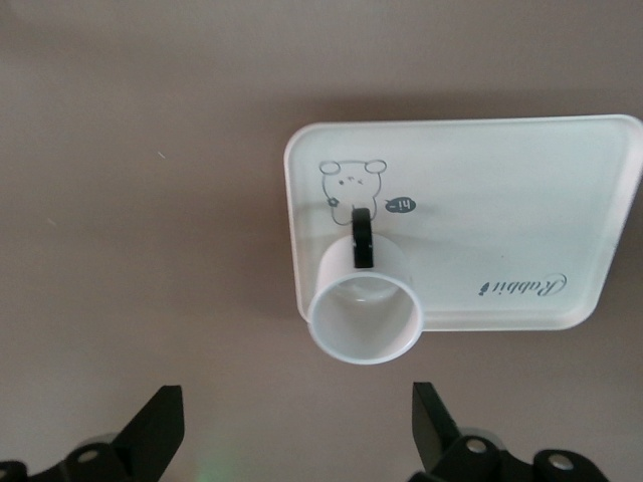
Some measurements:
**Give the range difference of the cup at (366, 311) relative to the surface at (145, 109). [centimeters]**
6.6

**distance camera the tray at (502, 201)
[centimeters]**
35.5

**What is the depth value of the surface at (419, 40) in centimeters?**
30.1

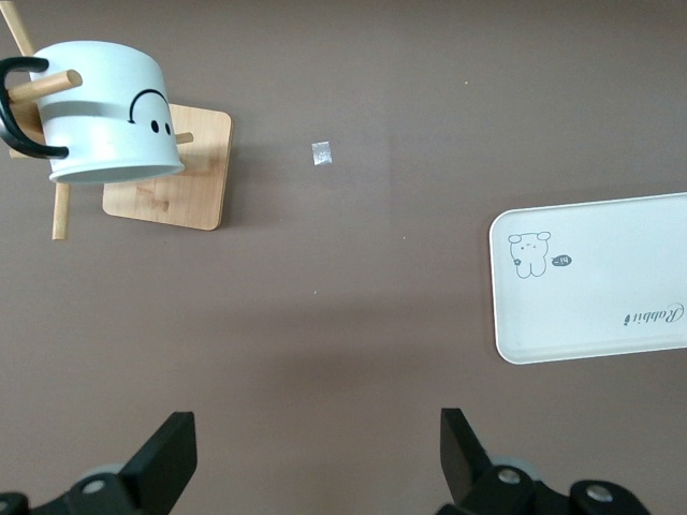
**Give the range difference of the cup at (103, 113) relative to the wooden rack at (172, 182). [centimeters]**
-28.0

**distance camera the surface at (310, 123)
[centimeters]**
56.2

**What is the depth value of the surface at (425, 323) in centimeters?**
59.0

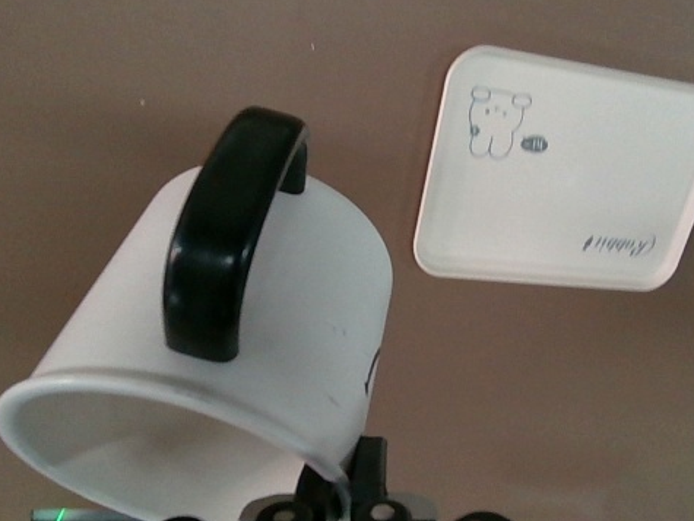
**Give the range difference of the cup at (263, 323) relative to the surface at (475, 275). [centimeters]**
-43.8

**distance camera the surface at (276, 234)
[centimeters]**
15.2

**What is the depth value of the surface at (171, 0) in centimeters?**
44.1

